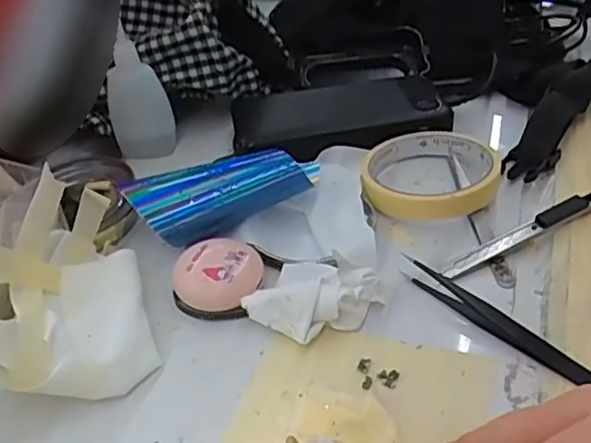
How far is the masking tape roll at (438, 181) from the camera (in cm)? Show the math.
Edge pixels: (360, 176), (500, 176)
Real size ~ 9.2 cm
Size in the image = 500 - 360 = 140 px
Focal length ~ 620 px
Depth = focal length * real size / size in the image = 620 * 9.2 / 140 = 40.7 cm
